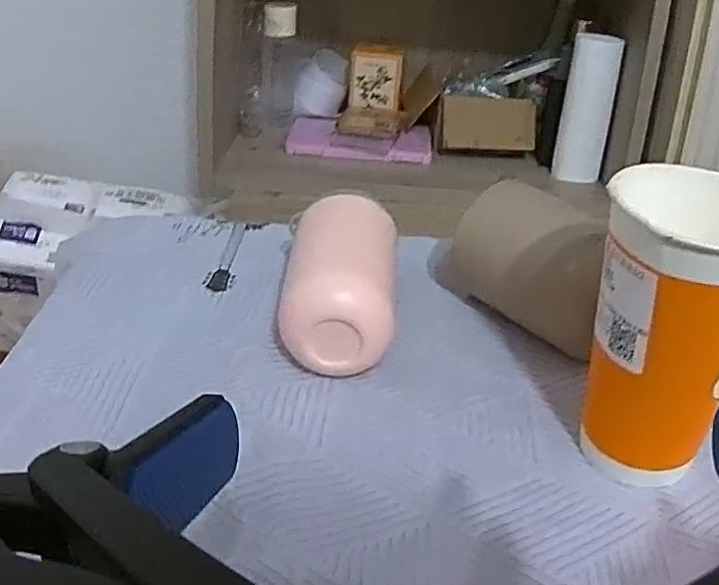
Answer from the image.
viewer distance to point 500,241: 41.0 centimeters
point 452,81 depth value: 94.7 centimeters
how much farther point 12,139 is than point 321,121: 24.9 centimeters
